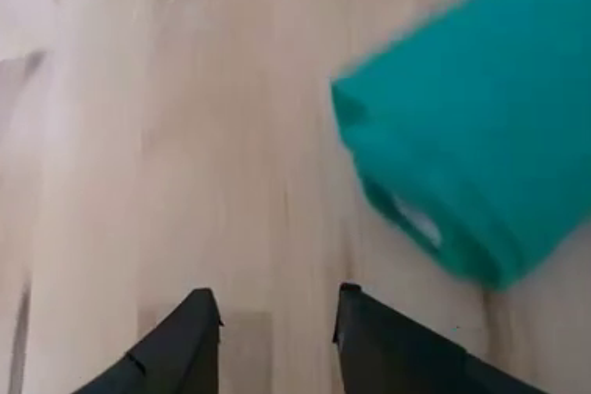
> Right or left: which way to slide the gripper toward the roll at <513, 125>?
Right, judging by the image.
